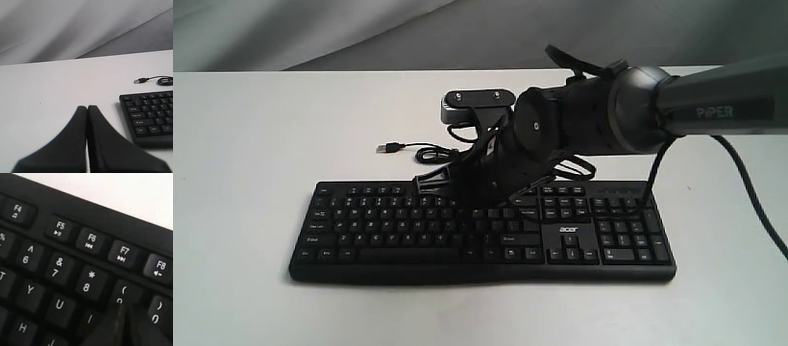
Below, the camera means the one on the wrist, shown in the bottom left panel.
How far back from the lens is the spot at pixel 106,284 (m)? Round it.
About 0.14 m
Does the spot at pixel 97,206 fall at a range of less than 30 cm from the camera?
Yes
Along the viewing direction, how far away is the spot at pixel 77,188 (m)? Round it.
About 0.18 m
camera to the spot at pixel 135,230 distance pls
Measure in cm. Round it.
About 14 cm
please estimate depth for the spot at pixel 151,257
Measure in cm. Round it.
About 14 cm
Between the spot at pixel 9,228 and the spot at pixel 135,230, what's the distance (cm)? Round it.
About 7 cm
